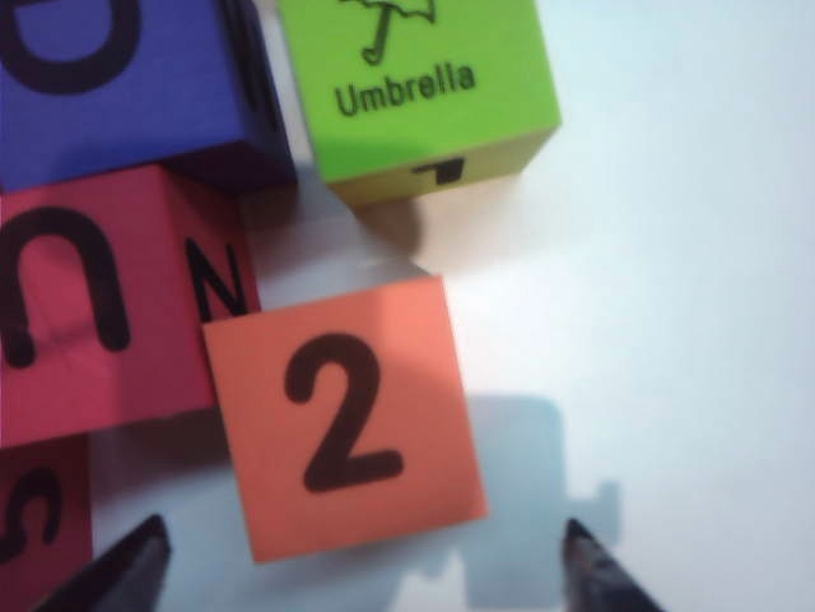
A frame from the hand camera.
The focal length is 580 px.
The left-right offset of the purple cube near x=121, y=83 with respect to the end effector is 5 centimetres to the left.
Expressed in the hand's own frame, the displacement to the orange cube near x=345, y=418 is 1 centimetre to the left, 0 centimetres up and 3 centimetres forward.
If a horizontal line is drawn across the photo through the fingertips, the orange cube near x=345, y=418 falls above it.
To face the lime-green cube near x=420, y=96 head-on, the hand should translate 1 centimetre to the right and 6 centimetres up.
